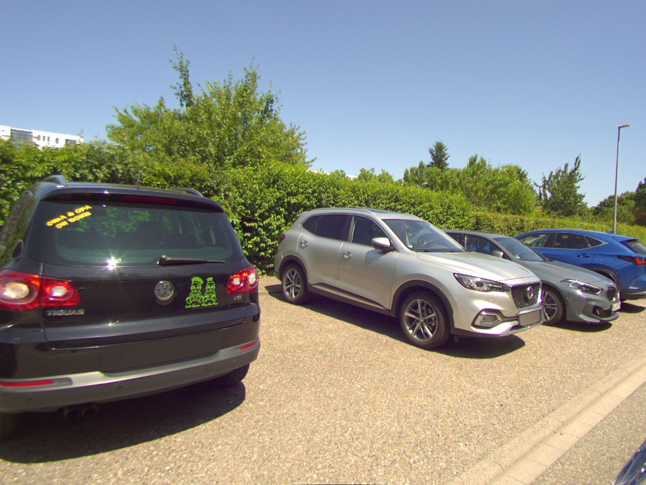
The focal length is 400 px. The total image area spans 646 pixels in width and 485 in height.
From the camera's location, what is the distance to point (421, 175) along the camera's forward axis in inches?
800

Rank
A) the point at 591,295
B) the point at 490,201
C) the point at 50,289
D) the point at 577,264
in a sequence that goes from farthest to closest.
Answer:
the point at 490,201, the point at 577,264, the point at 591,295, the point at 50,289

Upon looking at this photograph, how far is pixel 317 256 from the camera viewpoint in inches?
254

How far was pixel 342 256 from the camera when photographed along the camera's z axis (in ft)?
19.6

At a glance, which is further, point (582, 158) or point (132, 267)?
point (582, 158)

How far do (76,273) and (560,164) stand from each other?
107 ft

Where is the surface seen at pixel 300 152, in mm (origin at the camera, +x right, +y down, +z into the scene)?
(-740, -2985, 13901)

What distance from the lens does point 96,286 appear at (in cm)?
231

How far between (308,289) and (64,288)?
4.62m

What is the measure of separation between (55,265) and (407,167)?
18.9m

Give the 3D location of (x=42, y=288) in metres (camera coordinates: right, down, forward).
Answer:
(-1.55, 0.24, 2.29)

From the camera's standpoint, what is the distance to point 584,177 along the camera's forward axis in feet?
88.4

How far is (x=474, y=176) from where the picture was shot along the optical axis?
18.0m

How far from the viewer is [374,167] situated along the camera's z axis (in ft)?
149

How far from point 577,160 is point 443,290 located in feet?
93.2

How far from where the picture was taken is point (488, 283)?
451 cm

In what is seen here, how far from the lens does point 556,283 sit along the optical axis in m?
6.40

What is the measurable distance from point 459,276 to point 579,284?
3.03 m

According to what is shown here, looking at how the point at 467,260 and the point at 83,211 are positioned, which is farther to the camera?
the point at 467,260

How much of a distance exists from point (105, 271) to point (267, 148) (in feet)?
27.1

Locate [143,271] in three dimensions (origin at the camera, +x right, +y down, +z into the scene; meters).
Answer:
(-1.10, 0.17, 2.51)

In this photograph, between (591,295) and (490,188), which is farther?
(490,188)

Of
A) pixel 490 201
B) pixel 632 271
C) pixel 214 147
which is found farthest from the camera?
pixel 490 201
